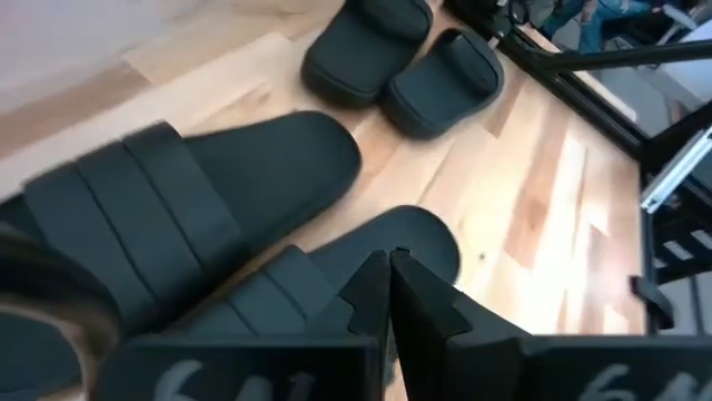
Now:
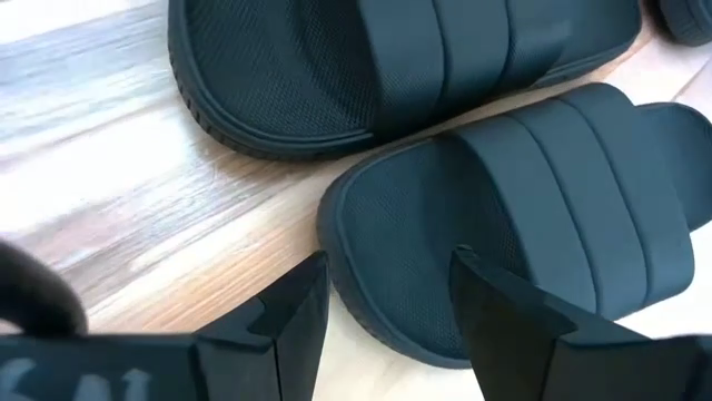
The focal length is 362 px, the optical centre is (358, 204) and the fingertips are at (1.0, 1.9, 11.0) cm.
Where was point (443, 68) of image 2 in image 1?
[145, 288]
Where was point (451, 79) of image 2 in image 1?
[157, 292]
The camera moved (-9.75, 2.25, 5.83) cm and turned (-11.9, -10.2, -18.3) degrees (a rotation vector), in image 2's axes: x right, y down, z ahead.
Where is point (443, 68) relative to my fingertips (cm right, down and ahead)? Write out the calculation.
In image 1: (145, 288)
Lens distortion: small
Without the rotation = (145, 288) rotated by (11.9, 10.2, 18.3) degrees = (222, 154)
Shift in x = 222 − 443 = -221 px
Pixels from centre = 222 − 358 = -136 px
Depth = (focal length × move right − pixels from centre × move ahead) / shift = (362 × (-9.75) − (-136) × 5.83) / (-221) = (-3529.5 − (-792.88)) / (-221) = -2736.62 / (-221) = 12.4 cm
Right of the camera = (x − centre x) × depth / focal length = (443 − 358) × 12.4 / 362 = 2.9 cm
Down from the camera = (y − centre y) × depth / focal length = (68 − 204) × 12.4 / 362 = -4.7 cm
From the fingertips = (right, down, depth) − fingertips = (2.9, -4.7, 12.4) − (1.0, 1.9, 11.0) = (1.9, -6.6, 1.4) cm
Between the fingers? no
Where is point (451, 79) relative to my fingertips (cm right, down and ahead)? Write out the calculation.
In image 1: (157, 292)
Lens distortion: small
Without the rotation = (157, 292) rotated by (11.9, 10.2, 18.3) degrees = (231, 161)
Shift in x = 231 − 451 = -220 px
Pixels from centre = 231 − 358 = -127 px
Depth = (focal length × move right − pixels from centre × move ahead) / shift = (362 × (-9.75) − (-127) × 5.83) / (-220) = (-3529.5 − (-740.41)) / (-220) = -2789.09 / (-220) = 12.7 cm
Right of the camera = (x − centre x) × depth / focal length = (451 − 358) × 12.7 / 362 = 3.3 cm
Down from the camera = (y − centre y) × depth / focal length = (79 − 204) × 12.7 / 362 = -4.4 cm
From the fingertips = (right, down, depth) − fingertips = (3.3, -4.4, 12.7) − (1.0, 1.9, 11.0) = (2.3, -6.3, 1.7) cm
Between the fingers? no
